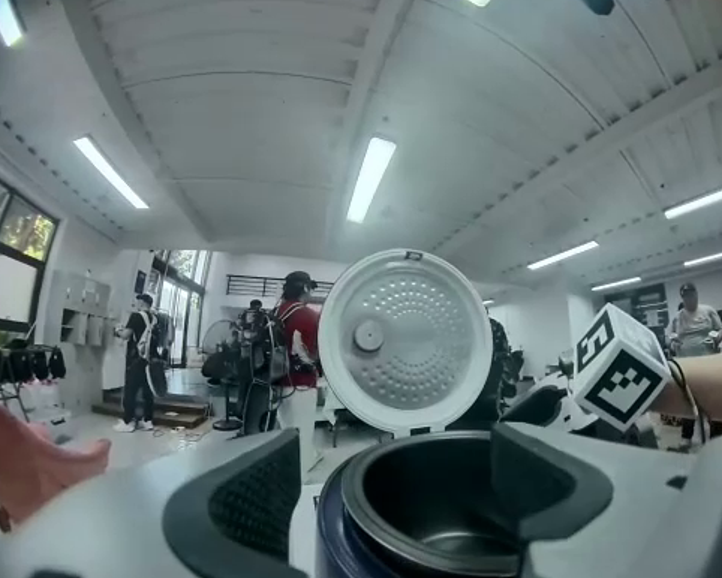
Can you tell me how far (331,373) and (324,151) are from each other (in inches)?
89.15

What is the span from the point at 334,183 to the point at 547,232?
3.177 metres

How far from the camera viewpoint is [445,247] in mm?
3700

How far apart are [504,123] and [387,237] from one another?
2357 mm

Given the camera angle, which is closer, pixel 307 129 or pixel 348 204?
pixel 307 129

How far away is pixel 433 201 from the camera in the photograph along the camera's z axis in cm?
264.8

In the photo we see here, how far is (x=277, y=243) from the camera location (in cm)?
373.0

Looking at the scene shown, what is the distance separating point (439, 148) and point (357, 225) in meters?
1.666

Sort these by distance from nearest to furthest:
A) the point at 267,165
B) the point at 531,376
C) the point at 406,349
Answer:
1. the point at 406,349
2. the point at 267,165
3. the point at 531,376

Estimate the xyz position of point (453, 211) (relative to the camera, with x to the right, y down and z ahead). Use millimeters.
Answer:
(1187, -1054, 2798)

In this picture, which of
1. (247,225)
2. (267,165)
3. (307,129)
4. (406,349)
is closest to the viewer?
(406,349)

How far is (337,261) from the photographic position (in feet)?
14.864

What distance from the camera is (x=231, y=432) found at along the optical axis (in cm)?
234.3

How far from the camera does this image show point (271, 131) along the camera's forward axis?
178.0cm

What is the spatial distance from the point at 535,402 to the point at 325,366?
10.69 inches

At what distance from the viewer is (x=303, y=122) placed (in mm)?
1703

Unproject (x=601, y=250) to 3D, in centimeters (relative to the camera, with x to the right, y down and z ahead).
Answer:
(441.9, -90.8, 285.2)

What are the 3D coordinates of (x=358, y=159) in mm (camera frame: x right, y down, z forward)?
(-44, -1162, 1936)

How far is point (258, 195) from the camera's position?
2652mm

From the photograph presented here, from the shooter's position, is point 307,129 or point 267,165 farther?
point 267,165

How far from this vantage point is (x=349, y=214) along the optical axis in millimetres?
2475

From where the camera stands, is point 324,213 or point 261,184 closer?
point 261,184

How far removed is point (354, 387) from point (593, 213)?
12.536ft
